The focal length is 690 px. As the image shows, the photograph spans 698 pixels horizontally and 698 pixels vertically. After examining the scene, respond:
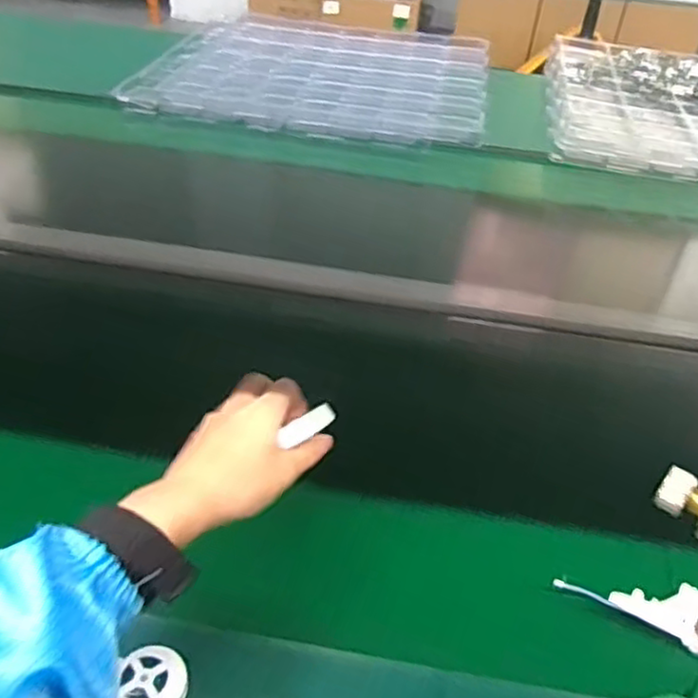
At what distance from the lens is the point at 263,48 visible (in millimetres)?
1243

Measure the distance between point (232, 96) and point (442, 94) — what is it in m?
0.340

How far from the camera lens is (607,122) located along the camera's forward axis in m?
1.082

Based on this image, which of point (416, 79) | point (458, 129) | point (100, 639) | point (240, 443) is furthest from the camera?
point (416, 79)

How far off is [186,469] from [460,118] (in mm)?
843

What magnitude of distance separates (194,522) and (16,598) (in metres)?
0.096

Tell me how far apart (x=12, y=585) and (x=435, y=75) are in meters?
1.134

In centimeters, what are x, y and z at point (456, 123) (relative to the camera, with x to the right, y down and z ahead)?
(16.3, -34.1, 104.8)

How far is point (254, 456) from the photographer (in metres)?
0.399

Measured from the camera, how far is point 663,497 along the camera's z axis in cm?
16.4

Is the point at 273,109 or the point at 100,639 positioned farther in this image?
the point at 273,109

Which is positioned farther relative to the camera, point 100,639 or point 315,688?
point 315,688

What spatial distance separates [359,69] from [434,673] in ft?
3.487

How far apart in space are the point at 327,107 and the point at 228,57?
0.249 meters

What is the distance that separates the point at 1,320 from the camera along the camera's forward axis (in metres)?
1.077

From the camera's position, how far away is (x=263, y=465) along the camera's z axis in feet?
1.290

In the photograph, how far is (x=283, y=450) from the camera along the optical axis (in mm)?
405

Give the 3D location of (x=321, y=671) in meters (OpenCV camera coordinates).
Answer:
(-0.018, 0.210, 0.442)

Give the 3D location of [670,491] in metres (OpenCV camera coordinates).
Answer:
(0.078, 0.034, 0.164)

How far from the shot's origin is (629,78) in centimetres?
123.9

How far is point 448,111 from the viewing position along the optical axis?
3.556ft

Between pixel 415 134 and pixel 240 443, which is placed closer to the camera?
pixel 240 443

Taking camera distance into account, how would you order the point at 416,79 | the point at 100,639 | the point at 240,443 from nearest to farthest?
the point at 100,639
the point at 240,443
the point at 416,79
